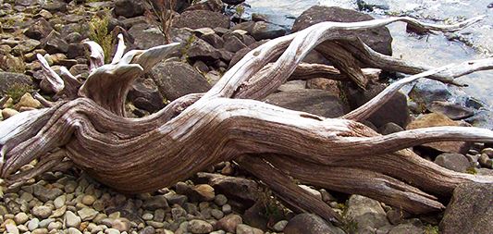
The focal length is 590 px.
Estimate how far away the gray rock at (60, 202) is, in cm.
432.4
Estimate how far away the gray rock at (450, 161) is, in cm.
550.4
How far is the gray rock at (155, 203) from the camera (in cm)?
446.1
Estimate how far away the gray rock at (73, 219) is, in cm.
411.7
